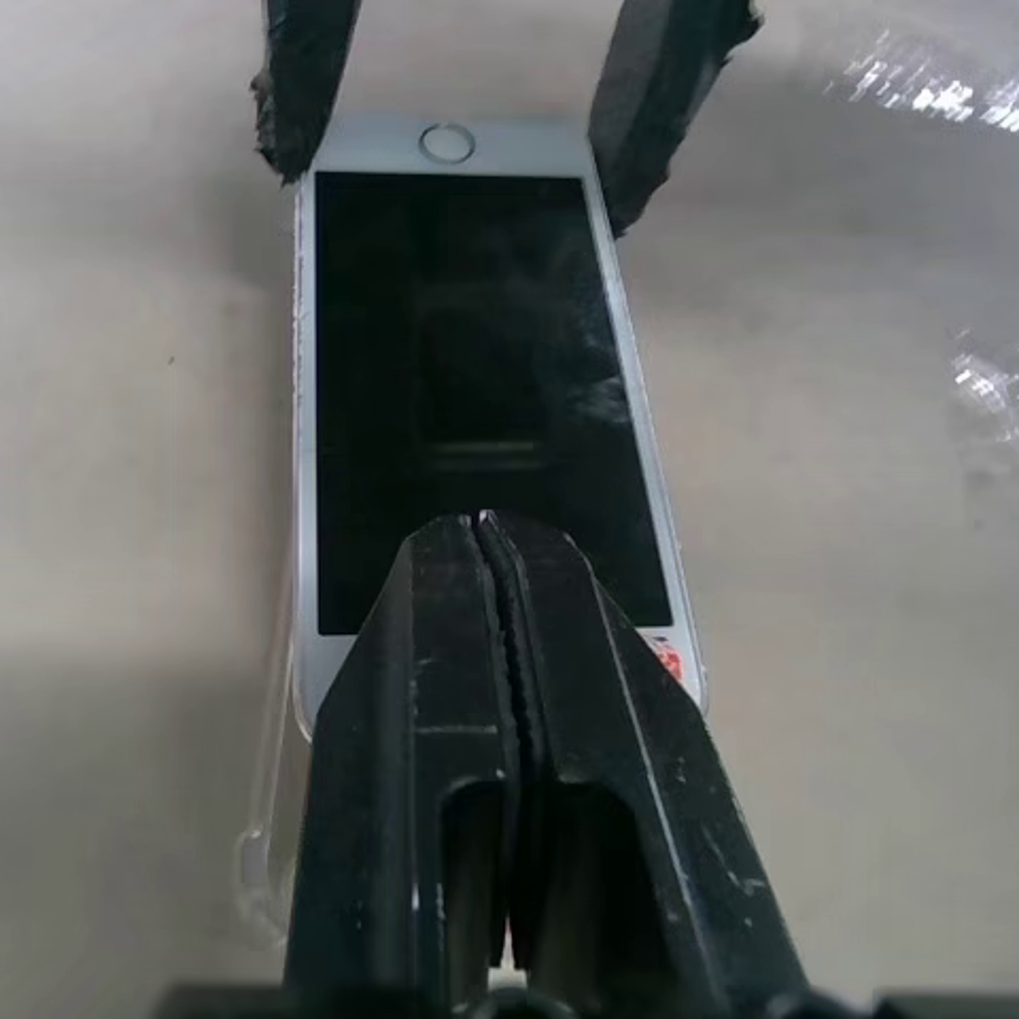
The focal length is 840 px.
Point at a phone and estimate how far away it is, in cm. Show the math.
Pixel: (470, 372)
Opposite edges: (295, 426), (647, 402)
Size in pixels = √((647 - 295)² + (426 - 402)²) = 353 px
Real size ≈ 5.3 cm
Distance from the camera = focal length · real size / size in pixels = 840 · 5.3 / 353 = 12.6 cm
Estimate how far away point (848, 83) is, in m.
0.23
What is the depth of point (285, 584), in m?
0.13
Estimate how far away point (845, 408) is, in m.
0.16
